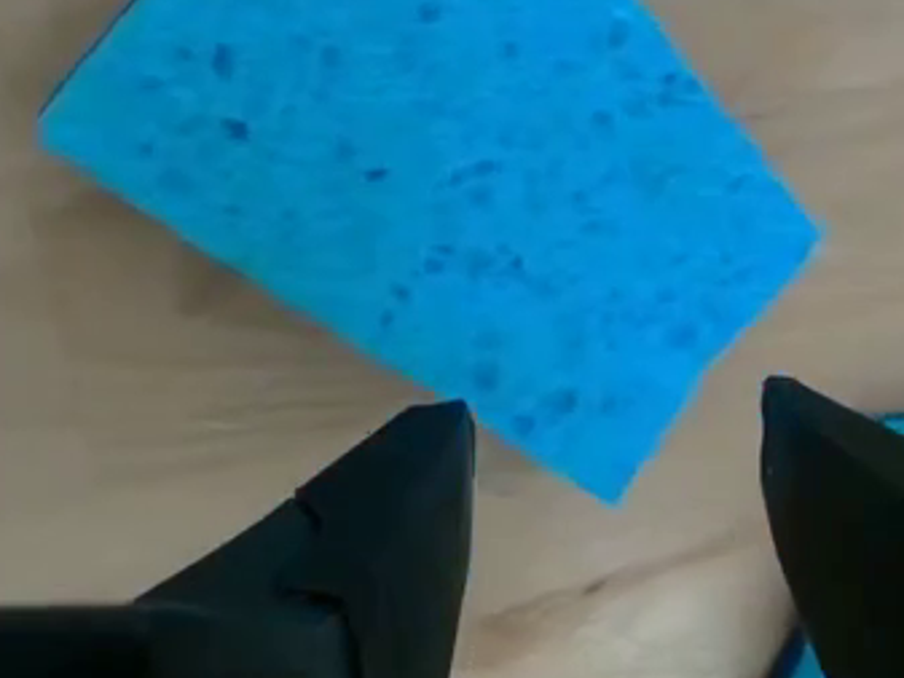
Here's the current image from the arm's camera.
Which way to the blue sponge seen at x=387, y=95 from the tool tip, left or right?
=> left
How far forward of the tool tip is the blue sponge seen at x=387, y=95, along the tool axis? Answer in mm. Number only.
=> 8
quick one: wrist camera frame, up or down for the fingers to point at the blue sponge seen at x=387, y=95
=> up
